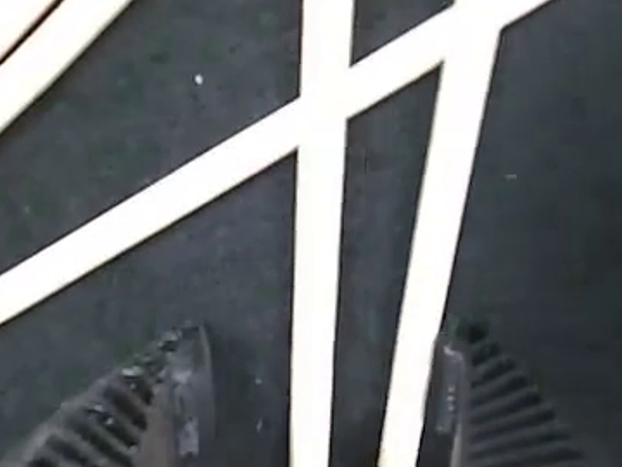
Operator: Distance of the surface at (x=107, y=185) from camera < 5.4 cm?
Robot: No.
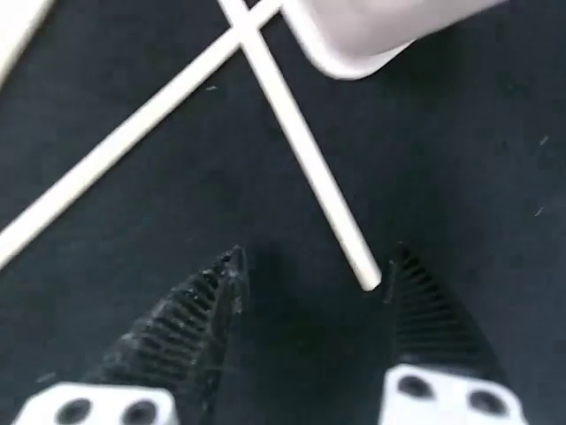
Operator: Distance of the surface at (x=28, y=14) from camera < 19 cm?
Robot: Yes.
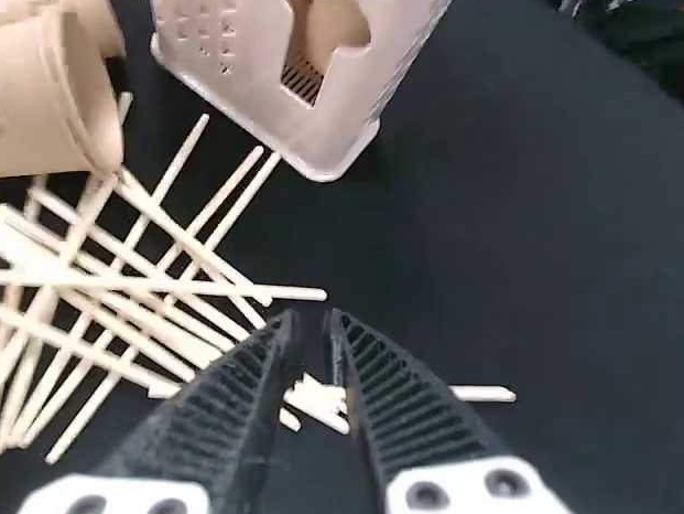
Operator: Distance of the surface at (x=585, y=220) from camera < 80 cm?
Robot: Yes.
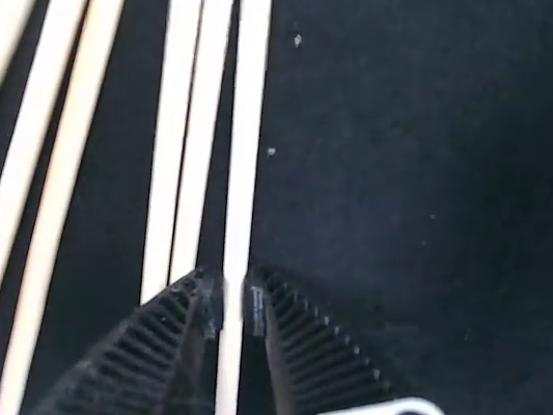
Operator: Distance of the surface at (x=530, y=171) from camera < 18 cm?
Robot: Yes.
